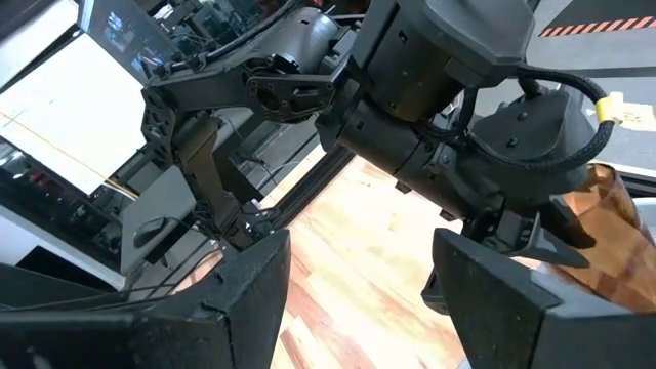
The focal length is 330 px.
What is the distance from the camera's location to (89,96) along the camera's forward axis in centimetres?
258.9

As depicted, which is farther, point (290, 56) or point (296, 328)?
point (296, 328)

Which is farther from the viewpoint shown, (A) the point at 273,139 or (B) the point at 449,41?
(A) the point at 273,139

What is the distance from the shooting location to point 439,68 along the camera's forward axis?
16.2 cm

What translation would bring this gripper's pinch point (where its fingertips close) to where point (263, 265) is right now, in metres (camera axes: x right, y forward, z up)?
(-0.027, -0.033, 0.000)

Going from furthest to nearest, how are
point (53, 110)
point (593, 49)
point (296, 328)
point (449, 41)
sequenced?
point (53, 110)
point (593, 49)
point (296, 328)
point (449, 41)

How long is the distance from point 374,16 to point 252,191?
38.78 inches

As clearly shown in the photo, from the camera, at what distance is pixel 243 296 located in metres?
0.06

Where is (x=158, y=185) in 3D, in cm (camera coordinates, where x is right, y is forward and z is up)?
(-72.4, 136.5, 0.7)

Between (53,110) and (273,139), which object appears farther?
(273,139)

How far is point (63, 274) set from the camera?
3043 millimetres

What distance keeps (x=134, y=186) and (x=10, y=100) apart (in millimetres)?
1001

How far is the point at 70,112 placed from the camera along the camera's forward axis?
2.55 meters

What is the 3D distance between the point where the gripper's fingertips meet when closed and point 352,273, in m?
0.43

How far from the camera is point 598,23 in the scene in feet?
6.81

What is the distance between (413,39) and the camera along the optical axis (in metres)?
0.16

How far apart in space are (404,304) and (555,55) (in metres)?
2.34

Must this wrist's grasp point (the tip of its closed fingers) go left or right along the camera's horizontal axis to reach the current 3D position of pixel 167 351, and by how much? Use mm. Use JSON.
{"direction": "left", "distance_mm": 31}

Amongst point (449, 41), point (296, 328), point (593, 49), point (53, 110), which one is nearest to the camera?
point (449, 41)

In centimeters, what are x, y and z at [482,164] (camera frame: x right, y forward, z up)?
(9.0, 20.1, 1.3)

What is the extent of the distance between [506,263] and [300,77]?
166mm

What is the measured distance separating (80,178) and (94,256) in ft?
3.30

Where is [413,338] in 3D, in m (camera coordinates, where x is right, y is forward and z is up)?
(0.094, 0.390, -0.180)

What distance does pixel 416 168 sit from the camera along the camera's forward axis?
0.21 m

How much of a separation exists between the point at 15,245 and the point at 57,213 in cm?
37.7

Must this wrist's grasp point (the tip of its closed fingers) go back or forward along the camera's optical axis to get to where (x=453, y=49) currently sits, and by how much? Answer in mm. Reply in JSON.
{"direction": "forward", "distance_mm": 42}

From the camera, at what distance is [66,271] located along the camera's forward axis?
3063mm
